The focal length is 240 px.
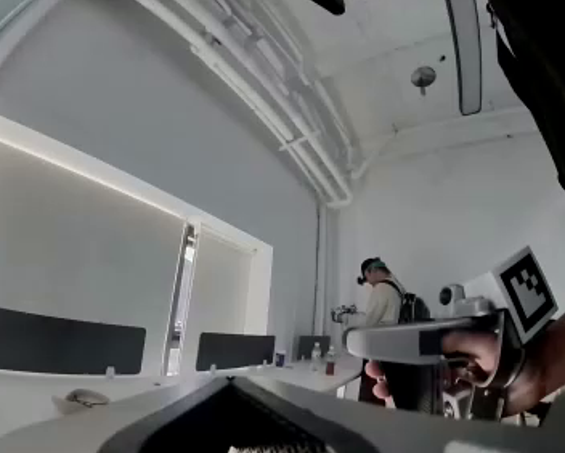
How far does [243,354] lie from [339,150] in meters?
3.004

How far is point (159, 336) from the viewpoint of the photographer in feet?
4.067

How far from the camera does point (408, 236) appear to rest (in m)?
3.075

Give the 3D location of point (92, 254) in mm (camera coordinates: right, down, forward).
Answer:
(-964, 121, 995)

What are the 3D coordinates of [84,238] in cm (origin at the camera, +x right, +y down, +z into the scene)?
(-99.3, 3.4, 97.4)

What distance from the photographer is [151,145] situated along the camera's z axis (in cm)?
128.8

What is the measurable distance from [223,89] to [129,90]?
968mm

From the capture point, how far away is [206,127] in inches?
69.13

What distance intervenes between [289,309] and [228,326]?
28.48 inches

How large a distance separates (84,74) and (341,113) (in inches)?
114.93

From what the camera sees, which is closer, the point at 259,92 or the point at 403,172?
the point at 259,92

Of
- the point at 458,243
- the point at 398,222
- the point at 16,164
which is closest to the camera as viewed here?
the point at 16,164

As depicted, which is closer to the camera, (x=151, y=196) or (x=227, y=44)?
(x=151, y=196)

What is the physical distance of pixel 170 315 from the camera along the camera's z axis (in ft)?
4.415

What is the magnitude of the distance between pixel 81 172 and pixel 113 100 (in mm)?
457

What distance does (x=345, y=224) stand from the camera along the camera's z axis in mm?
3557

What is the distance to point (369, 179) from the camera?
3.631m

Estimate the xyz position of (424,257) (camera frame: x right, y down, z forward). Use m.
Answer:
(1.769, 0.344, 2.884)

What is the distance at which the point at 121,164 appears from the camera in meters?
1.090

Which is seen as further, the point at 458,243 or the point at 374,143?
the point at 374,143

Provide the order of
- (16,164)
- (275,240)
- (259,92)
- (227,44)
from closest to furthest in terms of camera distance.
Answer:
(16,164), (227,44), (259,92), (275,240)

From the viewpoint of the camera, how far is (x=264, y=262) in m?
2.176

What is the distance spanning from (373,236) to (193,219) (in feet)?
8.200
